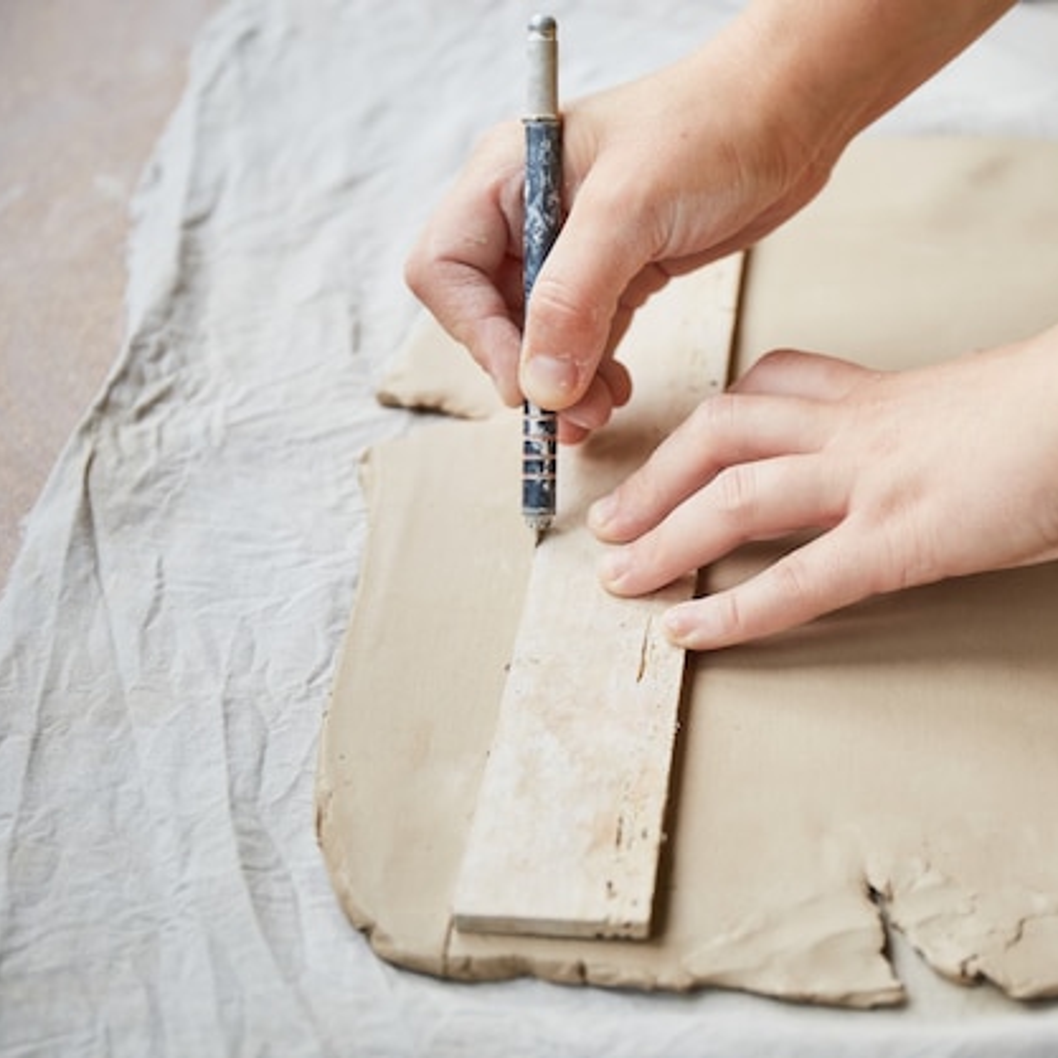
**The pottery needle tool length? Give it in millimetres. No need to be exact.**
147 mm

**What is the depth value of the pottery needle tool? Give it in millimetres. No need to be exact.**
663 mm

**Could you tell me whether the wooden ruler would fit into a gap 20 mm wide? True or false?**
false

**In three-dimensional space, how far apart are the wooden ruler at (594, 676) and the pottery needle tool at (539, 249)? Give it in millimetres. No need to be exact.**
124 mm

